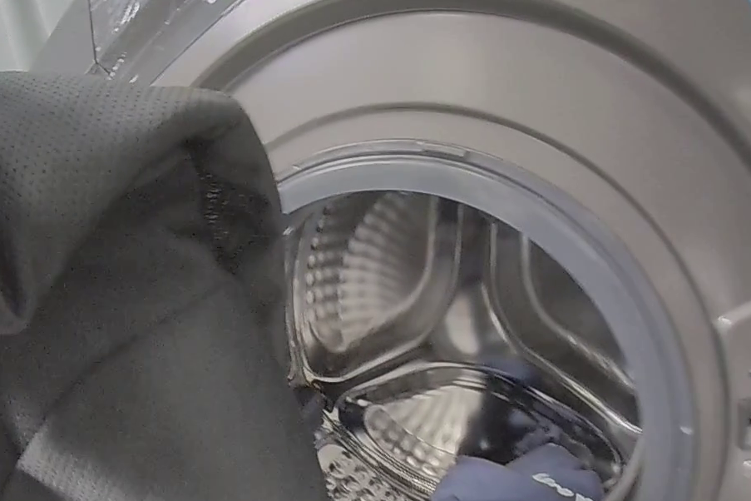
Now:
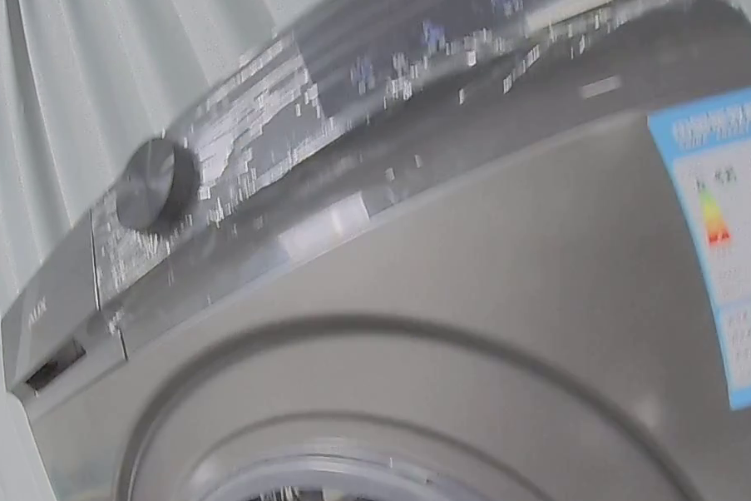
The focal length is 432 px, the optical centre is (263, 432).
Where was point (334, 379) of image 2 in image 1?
[354, 72]
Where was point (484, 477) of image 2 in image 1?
[530, 153]
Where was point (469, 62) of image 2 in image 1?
out of view
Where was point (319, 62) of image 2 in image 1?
out of view
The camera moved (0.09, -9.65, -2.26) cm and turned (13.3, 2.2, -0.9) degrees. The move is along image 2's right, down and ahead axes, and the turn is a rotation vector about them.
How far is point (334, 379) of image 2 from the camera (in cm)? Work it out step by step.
Match in image 1: (354, 72)
Lens distortion: too large to triangulate
Estimated depth ~ 21.9 cm
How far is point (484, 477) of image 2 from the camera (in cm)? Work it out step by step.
Match in image 1: (530, 153)
Lens distortion: too large to triangulate
Estimated depth ~ 18.8 cm
